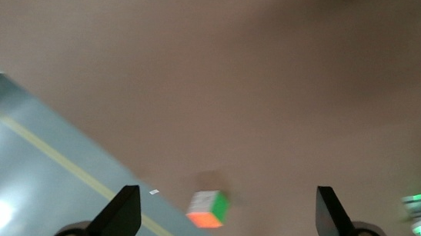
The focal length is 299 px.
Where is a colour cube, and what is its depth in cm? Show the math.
Pixel: (209, 209)
Endpoints: (190, 202), (226, 214)
Size in the image = sqrt((226 - 190)^2 + (214 - 202)^2) = 38 px
Physical size: about 8.9 cm
Distance from the camera = focal length * physical size / size in the image = 299 * 8.9 / 38 = 70.0 cm
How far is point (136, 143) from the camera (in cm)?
64.5
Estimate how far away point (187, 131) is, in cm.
57.9
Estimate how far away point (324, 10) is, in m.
0.371
